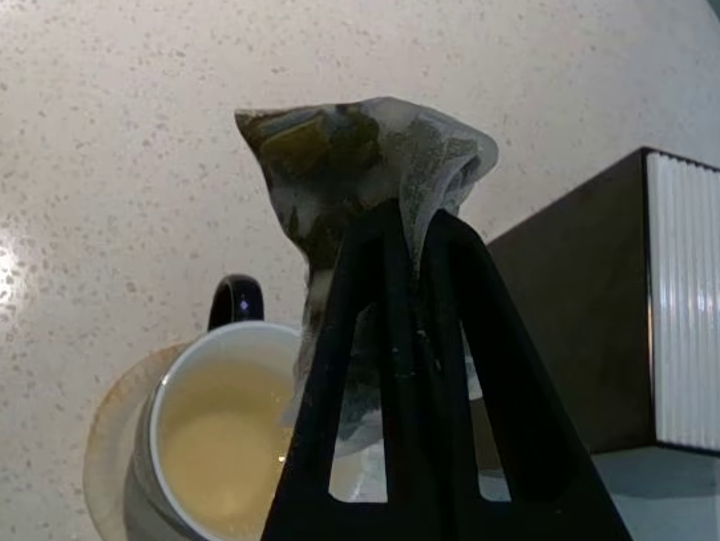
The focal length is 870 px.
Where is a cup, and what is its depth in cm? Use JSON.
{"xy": [213, 436], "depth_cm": 39.7}
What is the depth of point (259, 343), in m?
0.355
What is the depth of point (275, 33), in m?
0.500
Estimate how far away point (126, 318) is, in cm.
42.5
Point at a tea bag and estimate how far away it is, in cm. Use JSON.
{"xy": [367, 153], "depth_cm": 14.3}
